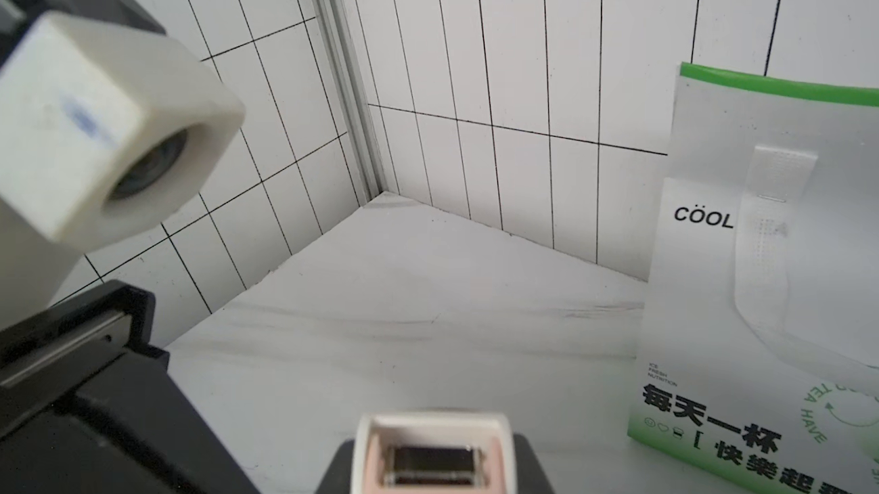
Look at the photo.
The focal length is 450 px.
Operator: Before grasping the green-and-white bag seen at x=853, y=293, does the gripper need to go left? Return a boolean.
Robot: False
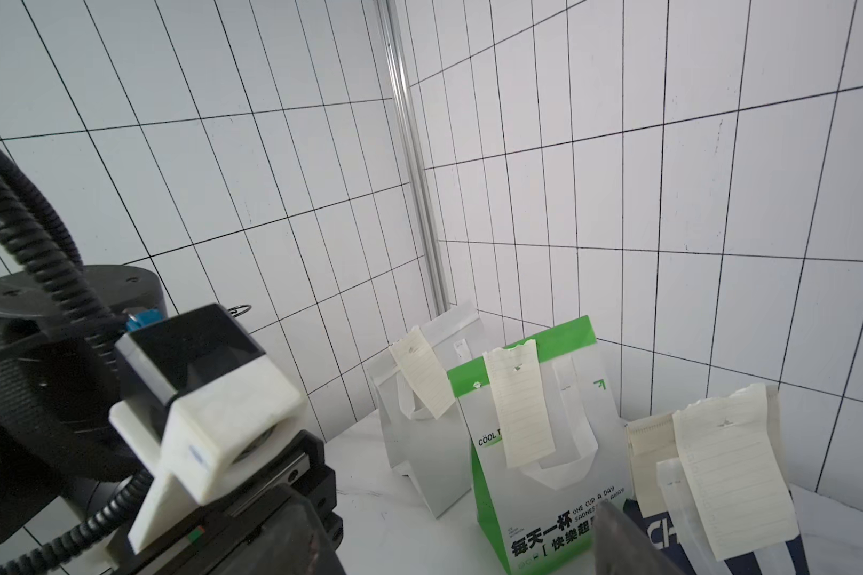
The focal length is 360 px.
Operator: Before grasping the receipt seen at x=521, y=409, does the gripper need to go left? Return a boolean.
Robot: False
